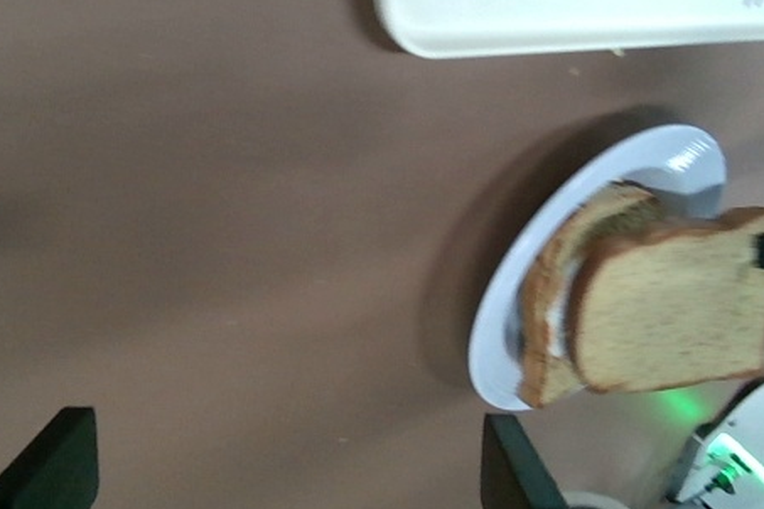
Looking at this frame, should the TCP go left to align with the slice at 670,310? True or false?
false
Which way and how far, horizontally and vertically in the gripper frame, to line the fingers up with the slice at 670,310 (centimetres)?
Move 22cm to the right and 3cm down.
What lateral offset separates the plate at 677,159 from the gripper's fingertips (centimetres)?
I'd say 22cm to the right.
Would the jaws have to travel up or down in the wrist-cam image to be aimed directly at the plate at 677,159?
Move up in the image.
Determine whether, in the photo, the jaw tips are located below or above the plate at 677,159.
In the photo, the jaw tips are below the plate at 677,159.
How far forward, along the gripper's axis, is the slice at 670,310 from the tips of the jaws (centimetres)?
Still 25cm.
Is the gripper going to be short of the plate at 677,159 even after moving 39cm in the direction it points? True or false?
false
